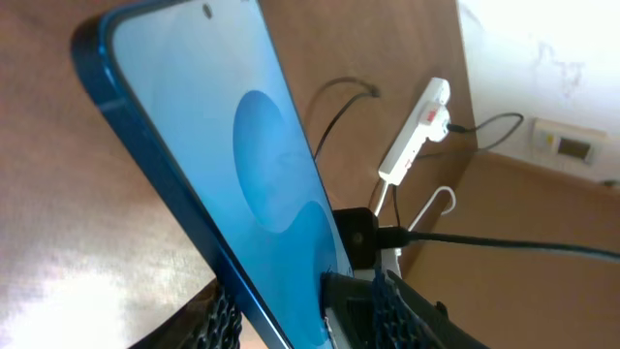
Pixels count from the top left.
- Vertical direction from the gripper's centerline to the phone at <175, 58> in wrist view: Up.
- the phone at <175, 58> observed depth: 0.065 m.
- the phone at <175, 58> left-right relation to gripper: Left.
